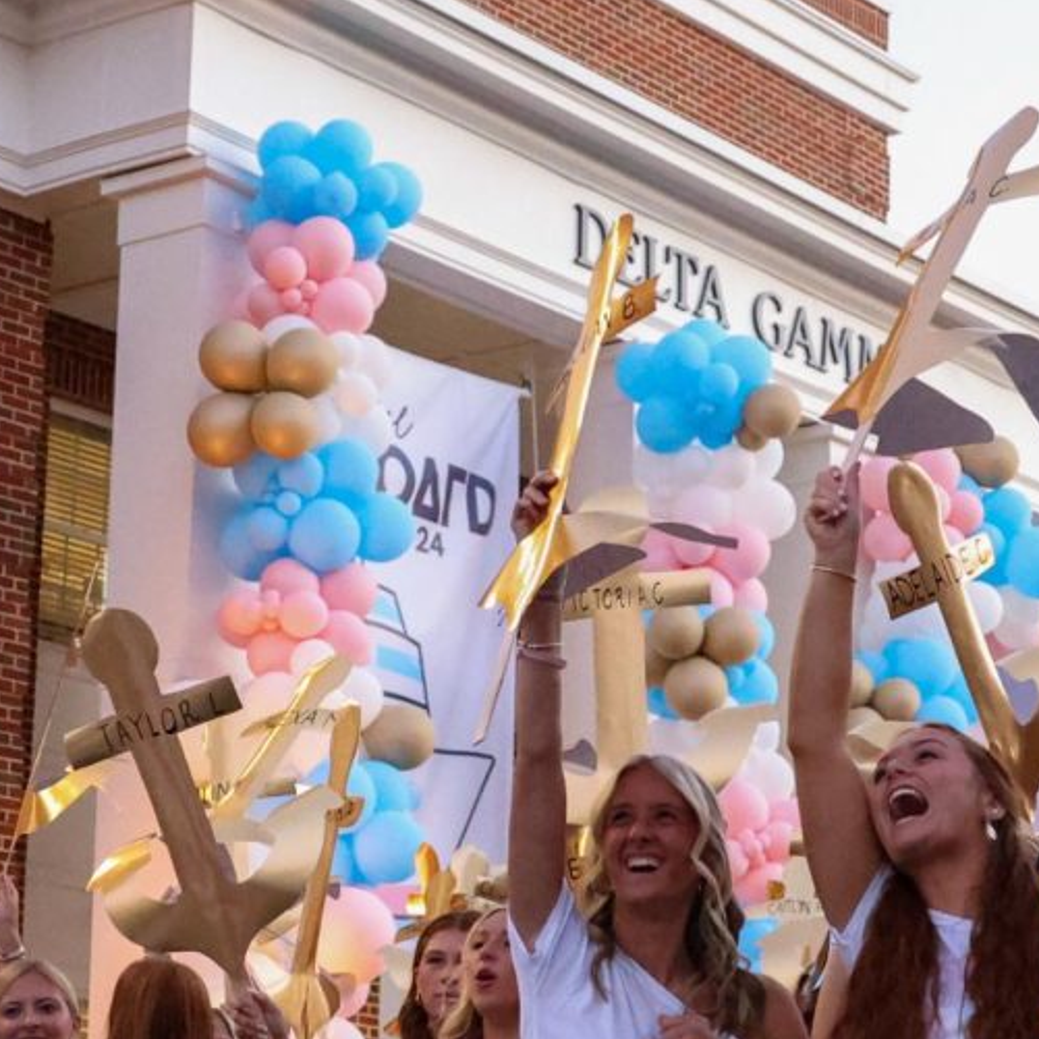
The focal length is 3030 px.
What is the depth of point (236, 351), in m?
13.24
